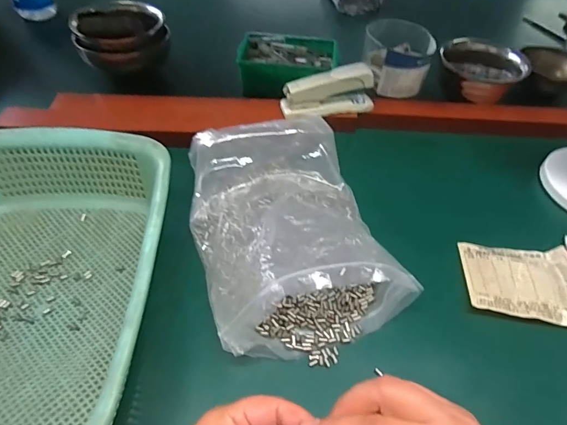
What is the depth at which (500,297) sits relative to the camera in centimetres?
35.4

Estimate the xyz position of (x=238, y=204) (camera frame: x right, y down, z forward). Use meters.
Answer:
(-0.047, -0.008, 0.408)

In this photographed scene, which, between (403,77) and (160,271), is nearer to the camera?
(160,271)

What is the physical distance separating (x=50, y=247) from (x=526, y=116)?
614 mm

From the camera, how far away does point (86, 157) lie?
391mm

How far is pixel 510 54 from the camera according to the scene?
0.57 metres

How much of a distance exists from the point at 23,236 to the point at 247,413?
29.7 cm

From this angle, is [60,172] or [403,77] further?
[403,77]

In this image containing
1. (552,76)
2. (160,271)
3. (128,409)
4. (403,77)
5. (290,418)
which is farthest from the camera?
(552,76)

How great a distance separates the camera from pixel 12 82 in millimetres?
908

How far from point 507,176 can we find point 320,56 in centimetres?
31.6

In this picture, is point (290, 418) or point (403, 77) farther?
point (403, 77)

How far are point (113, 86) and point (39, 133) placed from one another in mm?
287

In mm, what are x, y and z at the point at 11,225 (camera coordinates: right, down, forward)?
(-271, 14, 395)

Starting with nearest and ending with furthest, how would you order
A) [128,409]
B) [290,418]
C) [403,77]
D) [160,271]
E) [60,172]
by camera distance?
[290,418] → [128,409] → [160,271] → [60,172] → [403,77]

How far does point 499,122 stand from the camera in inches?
21.74

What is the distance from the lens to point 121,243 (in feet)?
1.28

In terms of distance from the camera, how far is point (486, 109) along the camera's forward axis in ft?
1.86

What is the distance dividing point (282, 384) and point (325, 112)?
0.35 meters

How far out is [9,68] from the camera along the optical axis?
0.89 m

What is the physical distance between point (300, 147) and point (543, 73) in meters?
0.46

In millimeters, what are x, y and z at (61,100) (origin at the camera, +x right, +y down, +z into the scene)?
(-300, -150, 548)

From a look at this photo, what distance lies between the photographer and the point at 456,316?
35.5cm
